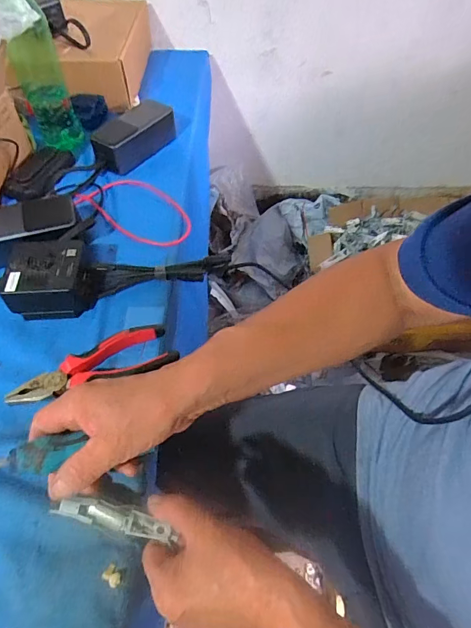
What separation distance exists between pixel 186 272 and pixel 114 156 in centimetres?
22.1

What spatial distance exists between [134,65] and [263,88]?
0.28 m

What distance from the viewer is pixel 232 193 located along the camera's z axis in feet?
3.23

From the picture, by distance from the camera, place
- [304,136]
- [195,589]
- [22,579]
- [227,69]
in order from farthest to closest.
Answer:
[304,136], [227,69], [22,579], [195,589]

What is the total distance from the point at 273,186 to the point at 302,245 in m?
0.18

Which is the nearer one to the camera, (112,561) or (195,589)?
(195,589)

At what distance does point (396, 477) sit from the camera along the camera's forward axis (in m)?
0.40

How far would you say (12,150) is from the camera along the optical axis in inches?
20.96

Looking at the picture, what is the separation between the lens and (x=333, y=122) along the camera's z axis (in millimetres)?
959

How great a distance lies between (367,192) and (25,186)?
86.0 centimetres

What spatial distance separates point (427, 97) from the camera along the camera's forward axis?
3.025 ft

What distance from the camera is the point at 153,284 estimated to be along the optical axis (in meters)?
0.46

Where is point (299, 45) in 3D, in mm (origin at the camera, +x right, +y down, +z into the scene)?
(129, -540, 811)

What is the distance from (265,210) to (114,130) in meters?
0.56

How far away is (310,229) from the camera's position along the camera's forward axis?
1107mm

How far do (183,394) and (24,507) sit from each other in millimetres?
166

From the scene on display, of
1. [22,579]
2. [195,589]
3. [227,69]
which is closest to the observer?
[195,589]

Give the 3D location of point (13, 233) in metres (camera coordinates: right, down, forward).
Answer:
(-0.249, -0.091, 0.454)

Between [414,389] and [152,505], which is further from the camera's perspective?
[414,389]

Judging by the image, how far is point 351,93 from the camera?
0.91 m

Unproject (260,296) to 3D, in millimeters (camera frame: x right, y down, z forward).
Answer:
(67, -48, 1095)

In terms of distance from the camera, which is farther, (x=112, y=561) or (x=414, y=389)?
(x=414, y=389)

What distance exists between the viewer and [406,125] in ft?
3.19
